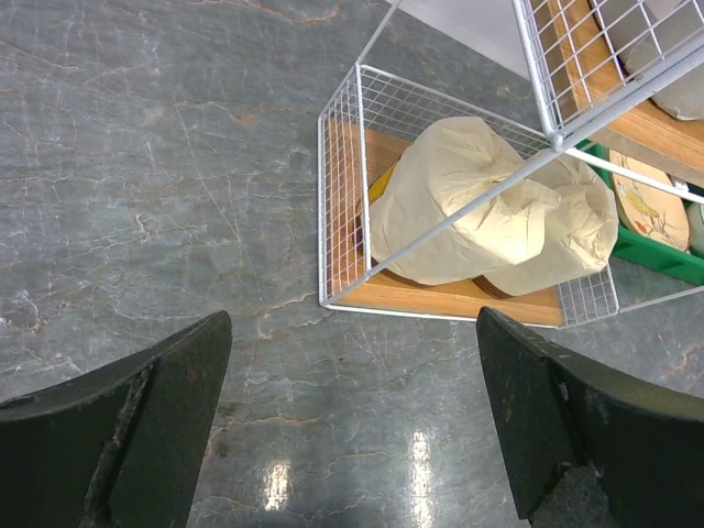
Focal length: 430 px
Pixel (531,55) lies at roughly 179 mm from the camera.
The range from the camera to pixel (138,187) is 327 mm.
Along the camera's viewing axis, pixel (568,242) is 353 mm out.
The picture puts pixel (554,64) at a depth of 183 mm.
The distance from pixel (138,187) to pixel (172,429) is 269 mm.
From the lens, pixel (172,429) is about 109 mm away.
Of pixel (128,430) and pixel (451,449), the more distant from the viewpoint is pixel (451,449).
